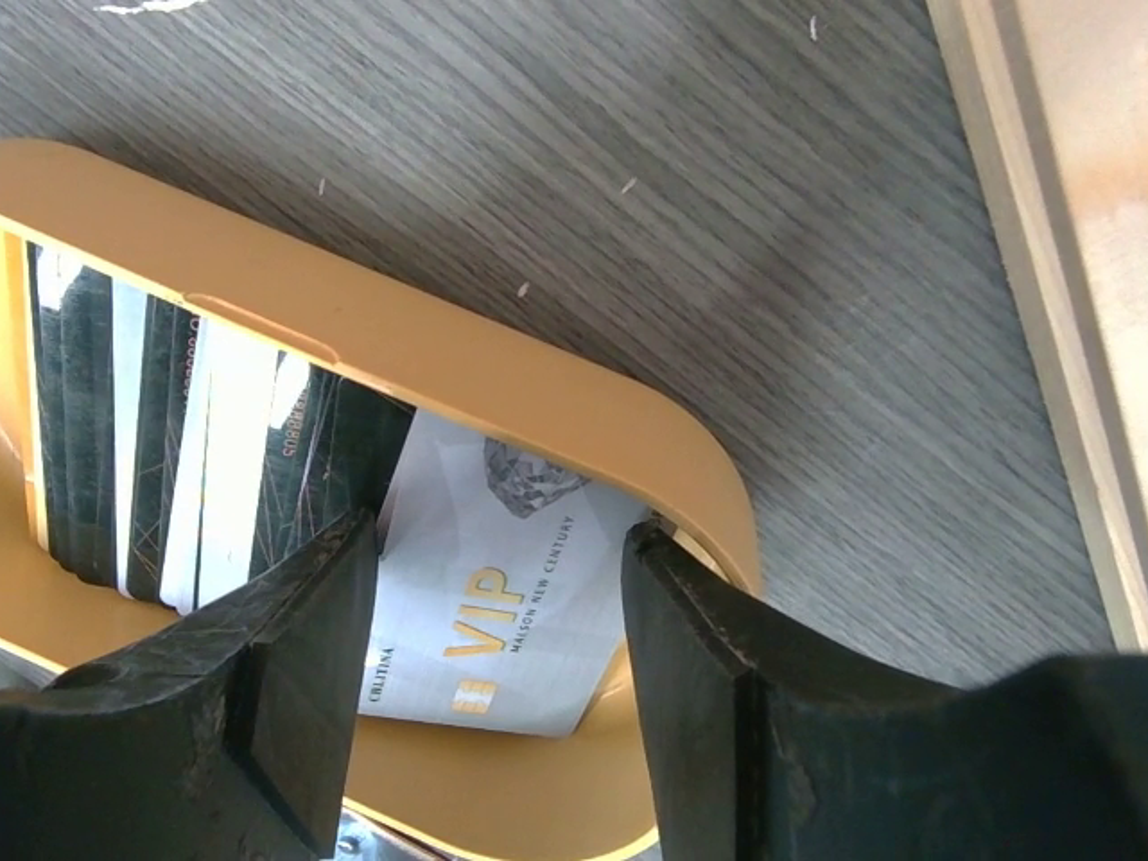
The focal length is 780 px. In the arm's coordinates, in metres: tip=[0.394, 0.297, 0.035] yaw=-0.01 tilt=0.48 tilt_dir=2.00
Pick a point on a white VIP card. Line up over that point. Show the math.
White VIP card: pixel (497, 601)
Where the gripper would land: (497, 534)
Gap right in the image ≈ 0.000 m
Gap up in the image ≈ -0.017 m
Image right, in the arm's axes = (cos(yaw), sin(yaw)) = (cos(-0.01), sin(-0.01)) = (1.000, -0.010)
Image up, in the arm's axes = (-sin(yaw), cos(yaw)) = (0.010, 1.000)
Move = gap right × image right + gap up × image up = 0.000 × (1.000, -0.010) + (-0.017) × (0.010, 1.000) = (0.000, -0.017) m
New position = tip + move = (0.394, 0.297) + (0.000, -0.017) = (0.394, 0.280) m
Length of the move = √(0.000² + (-0.017)²) = 0.017 m
Lined up before moving (within 0.02 m)? 0.017 < 0.02, so yes
